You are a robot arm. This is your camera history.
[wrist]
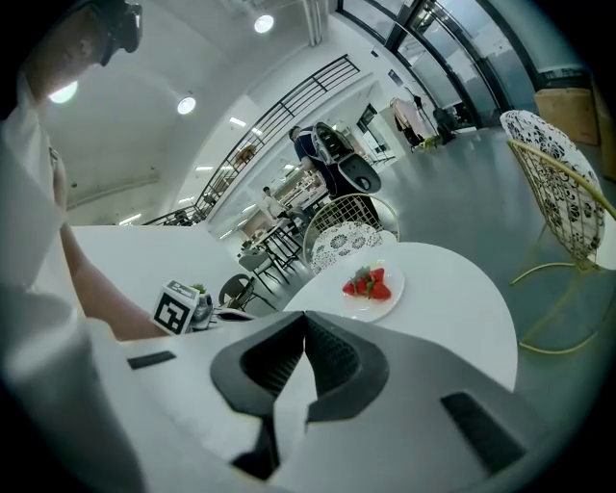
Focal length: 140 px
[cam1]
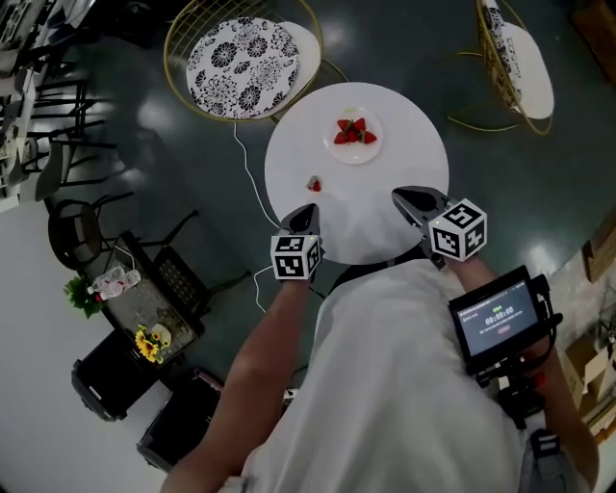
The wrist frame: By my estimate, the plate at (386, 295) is 23 cm from the camera.
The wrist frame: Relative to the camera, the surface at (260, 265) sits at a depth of 223 cm.
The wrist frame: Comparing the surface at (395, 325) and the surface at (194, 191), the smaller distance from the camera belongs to the surface at (395, 325).
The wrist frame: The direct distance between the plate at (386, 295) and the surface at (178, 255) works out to 370 cm.
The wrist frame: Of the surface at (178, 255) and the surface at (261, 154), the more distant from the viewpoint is the surface at (261, 154).
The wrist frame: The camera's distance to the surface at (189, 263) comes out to 266 cm.
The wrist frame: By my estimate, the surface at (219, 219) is 523 cm from the camera.
